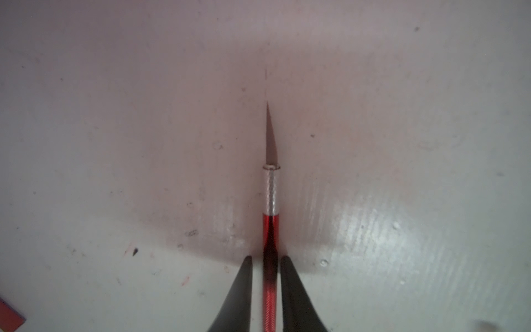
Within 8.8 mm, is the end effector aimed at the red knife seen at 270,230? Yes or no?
no
